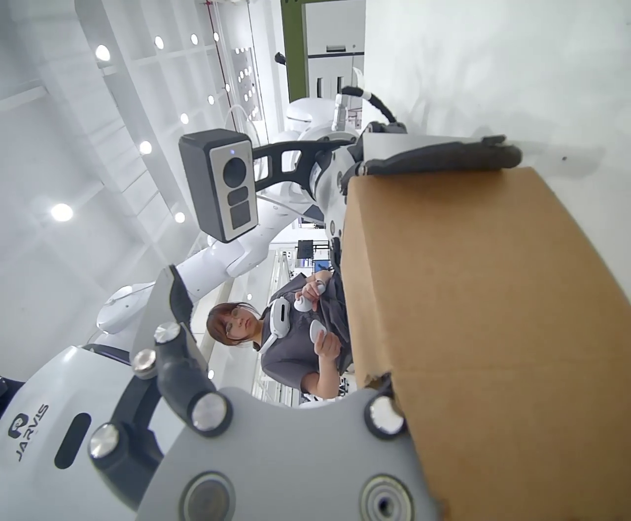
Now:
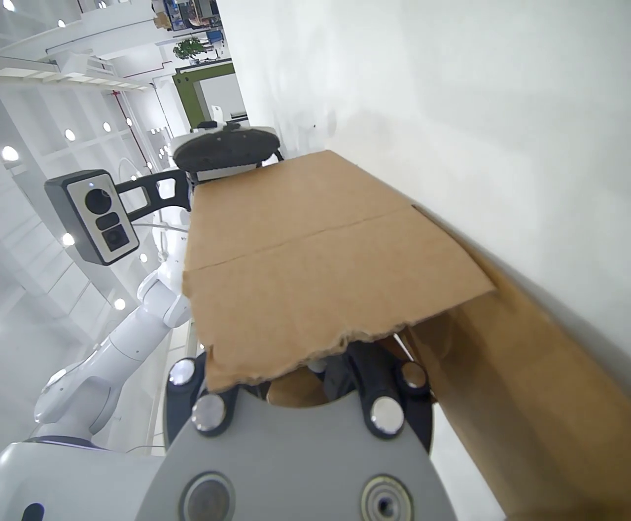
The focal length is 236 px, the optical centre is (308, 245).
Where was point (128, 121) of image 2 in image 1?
[215, 36]
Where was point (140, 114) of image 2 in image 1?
[228, 29]
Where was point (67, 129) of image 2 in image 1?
[157, 36]
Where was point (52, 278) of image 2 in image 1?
[128, 179]
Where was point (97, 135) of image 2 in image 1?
[184, 47]
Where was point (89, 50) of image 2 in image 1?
out of view
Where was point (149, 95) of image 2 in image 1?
[240, 10]
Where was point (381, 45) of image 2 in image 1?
out of view
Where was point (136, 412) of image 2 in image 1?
hidden
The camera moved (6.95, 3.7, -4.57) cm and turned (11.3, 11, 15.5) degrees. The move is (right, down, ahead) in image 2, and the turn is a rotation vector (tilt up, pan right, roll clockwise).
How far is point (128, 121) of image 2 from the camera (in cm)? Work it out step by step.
Same point in image 1: (215, 36)
Lens distortion: too large to triangulate
Depth by eye ≈ 585.7 cm
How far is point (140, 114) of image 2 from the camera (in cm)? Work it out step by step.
Same point in image 1: (228, 29)
Lens distortion: too large to triangulate
Depth by eye ≈ 580.0 cm
